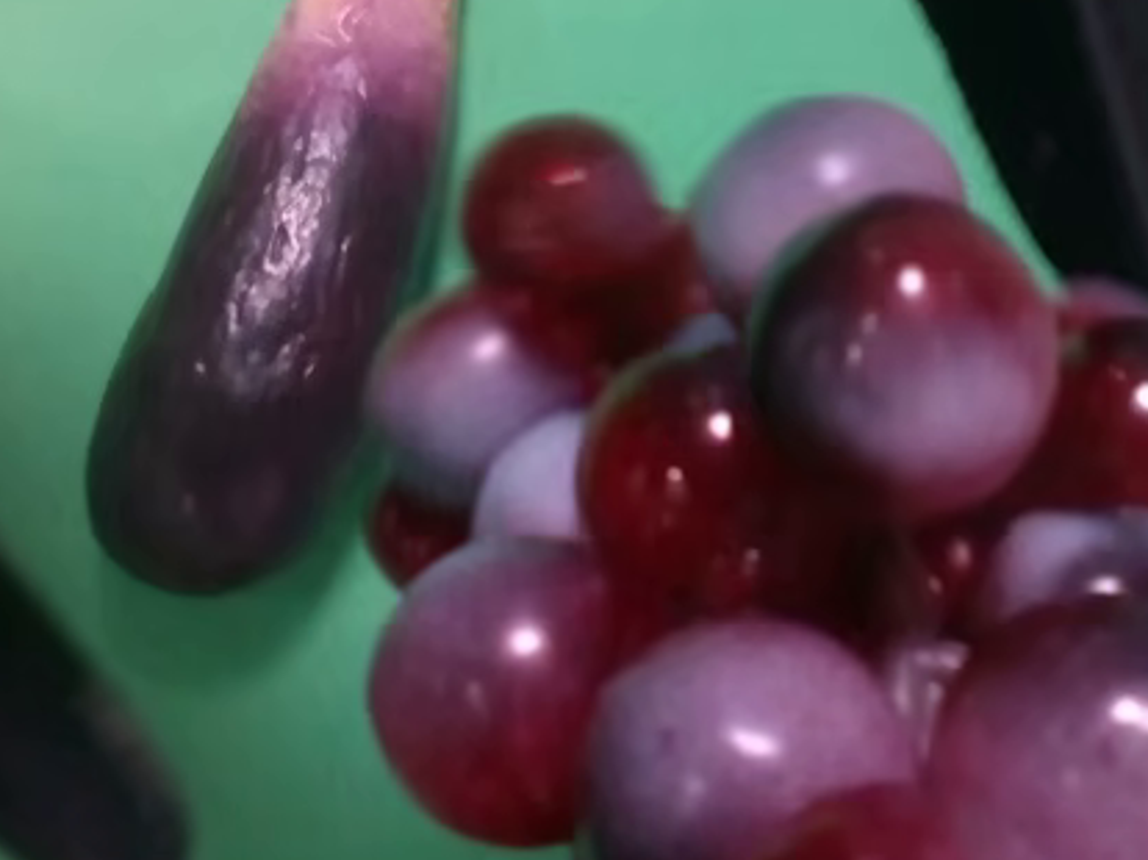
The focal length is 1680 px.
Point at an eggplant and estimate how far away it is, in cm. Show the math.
Pixel: (231, 414)
Endpoints: (213, 154), (422, 253)
Apparent span = sqrt((422 - 213)^2 + (253 - 154)^2) = 231 px
Real span: about 4.2 cm
Depth = focal length * real span / apparent span = 1680 * 4.2 / 231 = 30.5 cm
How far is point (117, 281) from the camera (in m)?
0.341
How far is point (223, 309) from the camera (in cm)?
30.2
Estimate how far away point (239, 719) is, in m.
0.326
